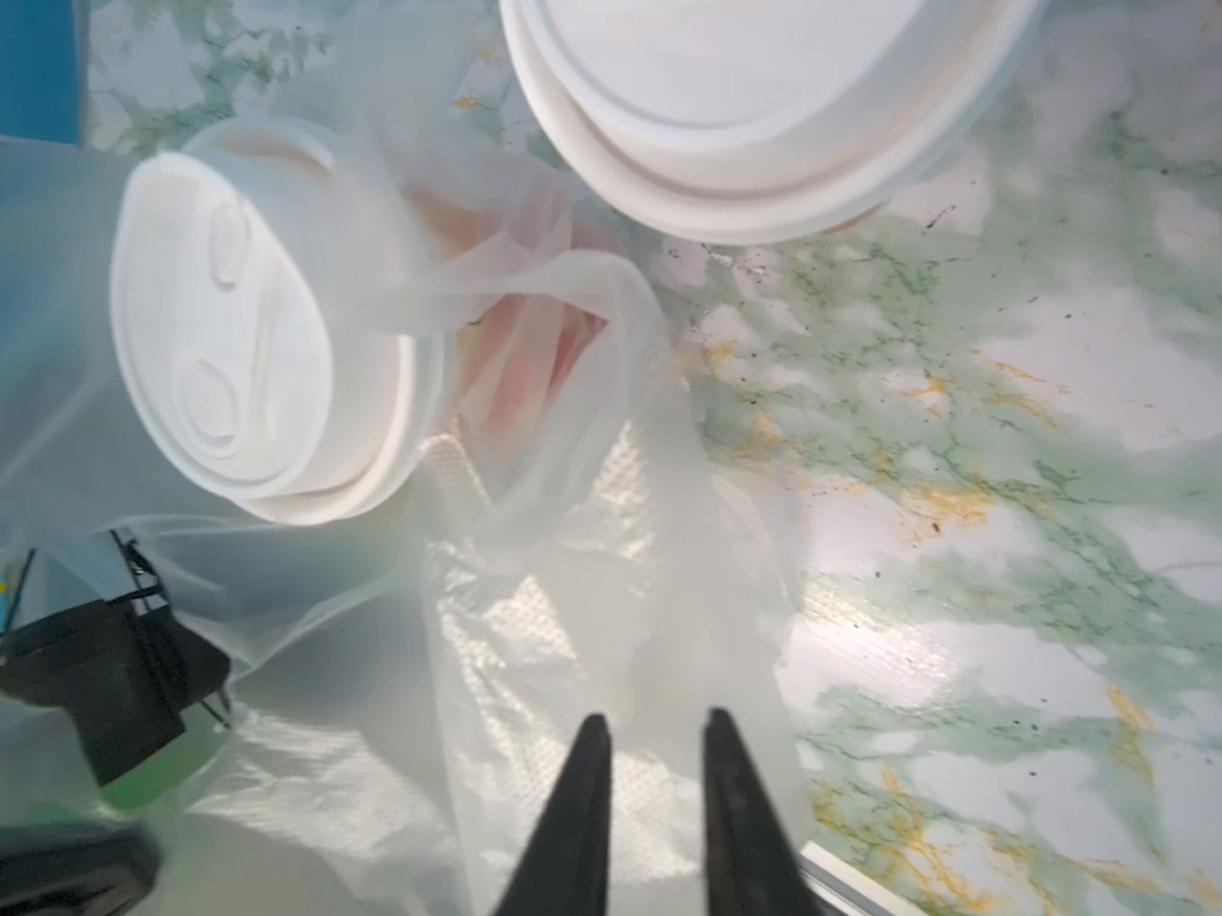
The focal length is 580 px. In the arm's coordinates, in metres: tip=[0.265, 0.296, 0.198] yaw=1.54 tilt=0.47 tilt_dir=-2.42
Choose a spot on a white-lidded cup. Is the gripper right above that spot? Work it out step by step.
White-lidded cup: pixel (283, 400)
Spot straight below the gripper: (777, 482)
Offset right in the image ~ -0.084 m
Offset up in the image ~ 0.048 m
Image right, in the arm's axes = (cos(yaw), sin(yaw)) = (cos(1.54), sin(1.54)) = (0.031, 1.000)
Image up, in the arm's axes = (-sin(yaw), cos(yaw)) = (-1.000, 0.031)
Move = offset right * image right + offset up * image up = -0.084 * (0.031, 1.000) + 0.048 * (-1.000, 0.031) = (-0.051, -0.083) m
New position = tip + move = (0.265, 0.296) + (-0.051, -0.083) = (0.214, 0.213) m
Distance to move = sqrt((-0.051)**2 + (-0.083)**2) = 0.097 m
Lined up (within 0.02 m)? 0.097 >= 0.02, so no
